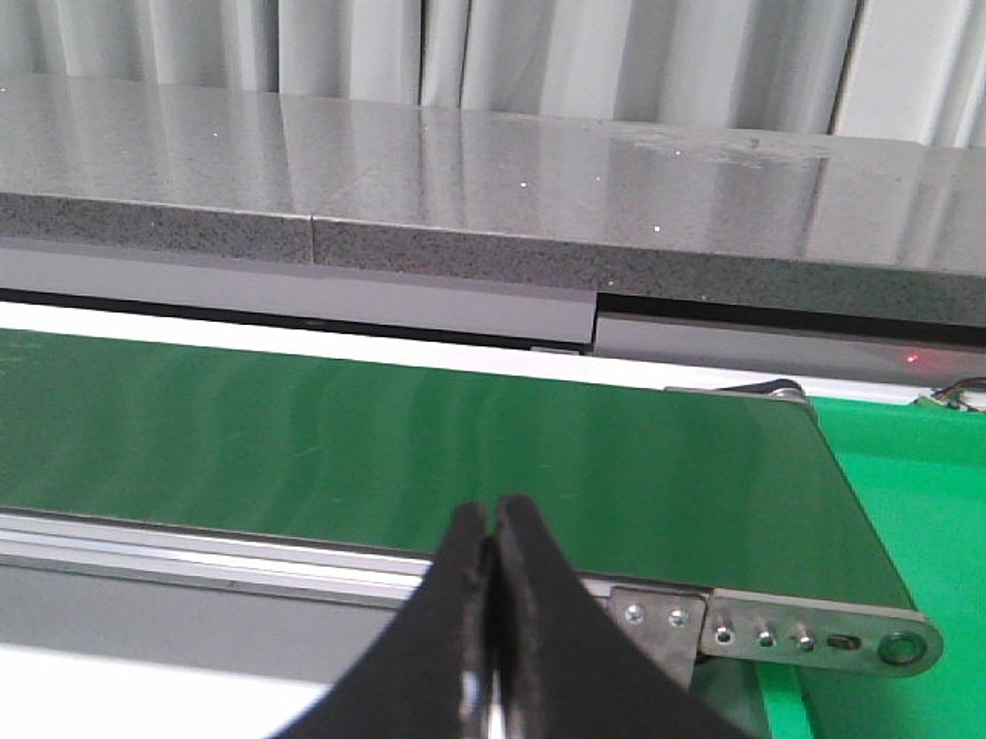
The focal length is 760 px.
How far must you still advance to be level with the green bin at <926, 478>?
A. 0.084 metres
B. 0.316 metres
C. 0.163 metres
B
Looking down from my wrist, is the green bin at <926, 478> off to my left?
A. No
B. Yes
A
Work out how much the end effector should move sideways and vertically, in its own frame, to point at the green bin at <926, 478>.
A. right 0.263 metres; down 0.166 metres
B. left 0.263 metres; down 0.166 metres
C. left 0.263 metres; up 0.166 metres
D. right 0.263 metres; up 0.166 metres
A
